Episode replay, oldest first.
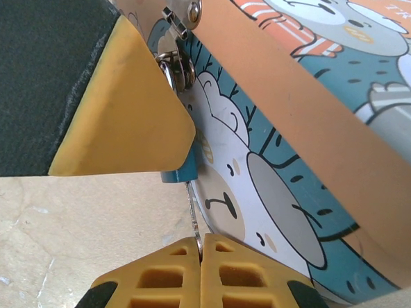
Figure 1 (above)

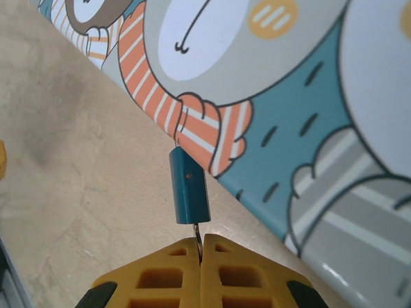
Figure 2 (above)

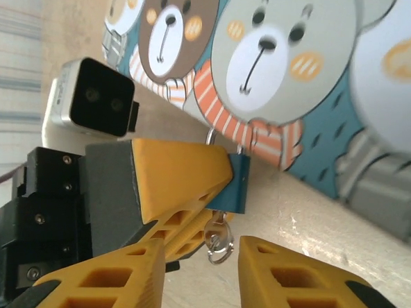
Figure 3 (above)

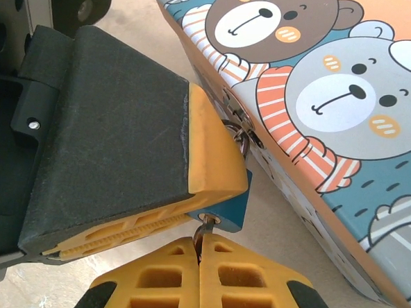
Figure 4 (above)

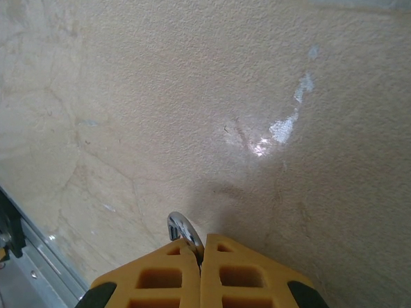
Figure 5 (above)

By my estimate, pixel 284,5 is 0.06 m from the camera.
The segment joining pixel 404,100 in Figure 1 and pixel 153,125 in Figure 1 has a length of 0.05 m.
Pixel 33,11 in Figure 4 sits 0.08 m from the camera.
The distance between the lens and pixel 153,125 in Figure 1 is 0.07 m.
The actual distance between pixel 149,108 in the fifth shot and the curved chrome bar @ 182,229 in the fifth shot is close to 0.05 m.
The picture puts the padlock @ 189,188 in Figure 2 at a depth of 0.08 m.
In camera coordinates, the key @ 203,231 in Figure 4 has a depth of 0.09 m.
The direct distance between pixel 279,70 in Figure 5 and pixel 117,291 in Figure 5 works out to 0.06 m.
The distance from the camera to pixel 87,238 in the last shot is 0.18 m.
